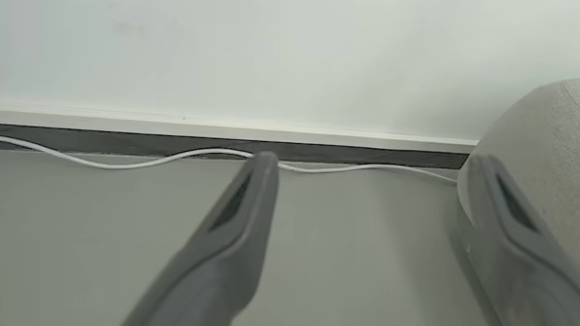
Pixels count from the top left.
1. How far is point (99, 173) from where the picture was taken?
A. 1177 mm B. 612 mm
B.
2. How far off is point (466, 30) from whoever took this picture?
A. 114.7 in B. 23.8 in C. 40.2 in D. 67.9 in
B.
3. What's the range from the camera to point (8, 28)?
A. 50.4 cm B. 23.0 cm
A.
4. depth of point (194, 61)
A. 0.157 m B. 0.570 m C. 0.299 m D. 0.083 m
B.
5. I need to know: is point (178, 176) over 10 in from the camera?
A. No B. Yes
B.
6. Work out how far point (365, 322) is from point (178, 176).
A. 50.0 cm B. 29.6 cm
B.
